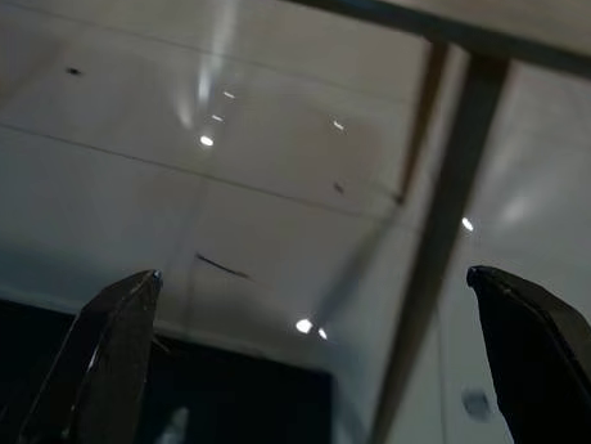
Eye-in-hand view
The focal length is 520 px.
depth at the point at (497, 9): 15 inches
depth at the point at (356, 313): 40 inches
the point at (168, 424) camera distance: 32 inches
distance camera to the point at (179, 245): 42 inches
